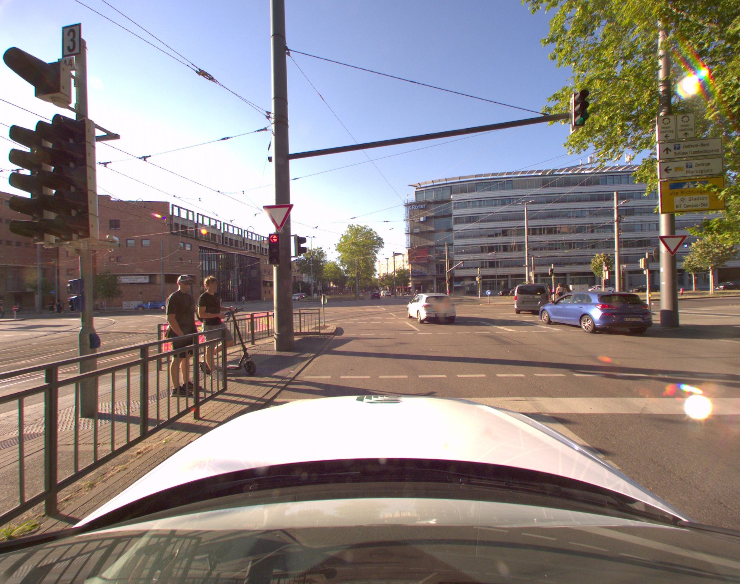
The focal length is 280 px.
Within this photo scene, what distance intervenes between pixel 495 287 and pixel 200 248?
66.3 m

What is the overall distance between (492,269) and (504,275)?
3.31 metres

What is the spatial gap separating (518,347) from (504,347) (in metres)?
0.34

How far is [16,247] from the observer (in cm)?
5061

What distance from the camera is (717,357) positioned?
6.14 metres

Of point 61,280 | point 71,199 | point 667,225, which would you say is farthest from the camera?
point 667,225

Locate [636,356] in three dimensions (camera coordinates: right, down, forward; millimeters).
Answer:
(5915, 1479, 6274)

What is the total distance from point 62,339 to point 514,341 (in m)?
17.7

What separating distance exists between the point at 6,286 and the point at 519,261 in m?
99.5

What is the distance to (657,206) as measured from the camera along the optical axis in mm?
10169

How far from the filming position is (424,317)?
41.4 ft

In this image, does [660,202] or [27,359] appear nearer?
[27,359]

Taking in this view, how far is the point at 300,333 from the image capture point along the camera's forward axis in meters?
10.3

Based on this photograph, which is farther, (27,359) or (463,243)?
(463,243)

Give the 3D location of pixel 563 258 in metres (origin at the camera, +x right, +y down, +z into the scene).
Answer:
(39.05, -6.43, 57.31)

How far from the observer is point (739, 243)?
10.2 meters

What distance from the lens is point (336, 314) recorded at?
20.1 m

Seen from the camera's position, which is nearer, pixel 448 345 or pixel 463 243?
pixel 448 345

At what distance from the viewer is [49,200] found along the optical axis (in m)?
3.38

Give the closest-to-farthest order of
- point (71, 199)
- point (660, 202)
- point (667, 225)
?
point (71, 199) < point (660, 202) < point (667, 225)

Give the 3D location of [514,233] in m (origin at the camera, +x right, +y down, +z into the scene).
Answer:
(29.34, -11.69, 58.15)

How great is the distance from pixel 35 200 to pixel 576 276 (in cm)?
7195

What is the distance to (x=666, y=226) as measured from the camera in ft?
187
